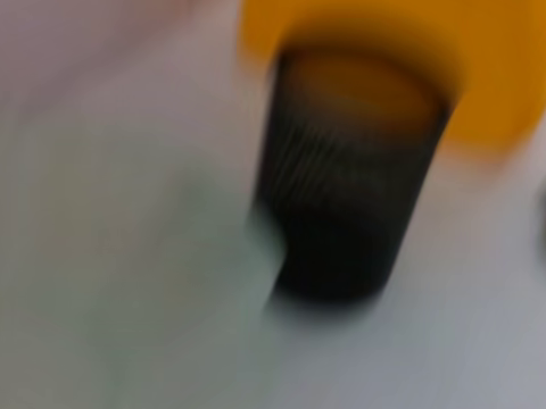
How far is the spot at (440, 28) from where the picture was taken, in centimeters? Close to 40.6 centimeters.
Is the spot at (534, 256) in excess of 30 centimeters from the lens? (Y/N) Y
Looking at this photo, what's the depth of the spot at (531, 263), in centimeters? It's roughly 36.5 centimeters from the lens.
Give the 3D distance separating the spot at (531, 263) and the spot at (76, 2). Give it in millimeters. roughly 312 millimeters
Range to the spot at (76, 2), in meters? Approximately 0.441 meters.
